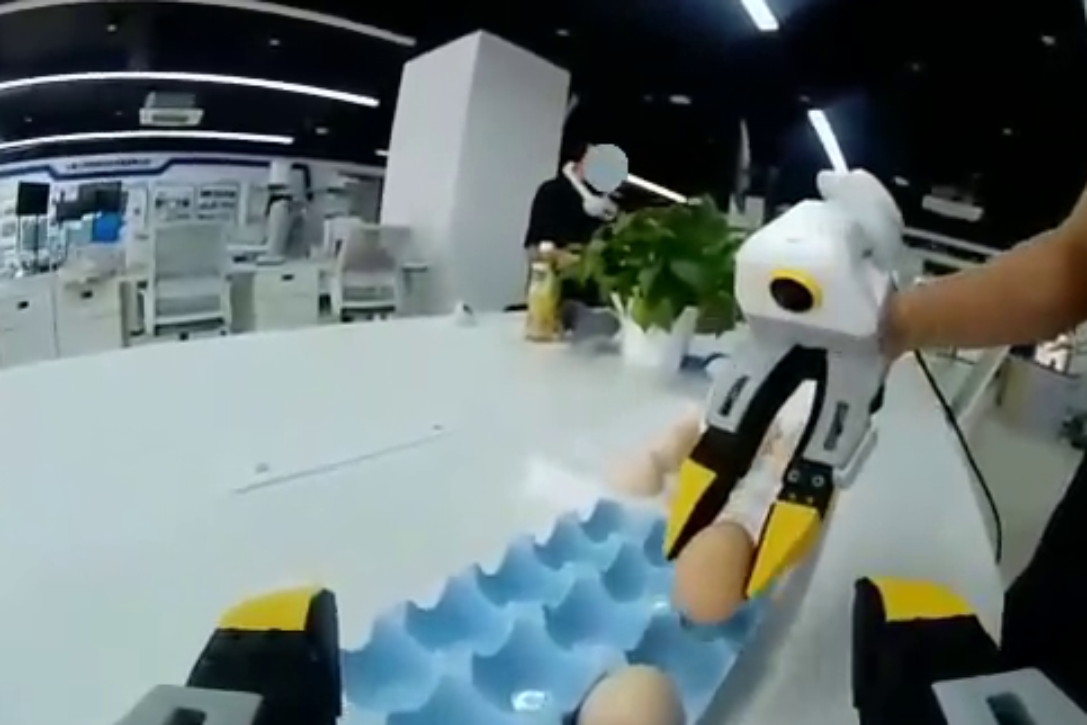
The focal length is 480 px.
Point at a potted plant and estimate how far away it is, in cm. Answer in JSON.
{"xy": [665, 260], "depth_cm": 79.5}
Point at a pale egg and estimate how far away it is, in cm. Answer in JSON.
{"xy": [629, 719], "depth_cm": 14.3}
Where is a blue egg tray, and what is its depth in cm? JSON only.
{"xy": [473, 681], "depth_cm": 16.8}
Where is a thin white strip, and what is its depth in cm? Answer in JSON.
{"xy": [343, 23], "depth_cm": 262.8}
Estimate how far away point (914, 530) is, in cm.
38.0
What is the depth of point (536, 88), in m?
3.324
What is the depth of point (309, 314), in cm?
232.2
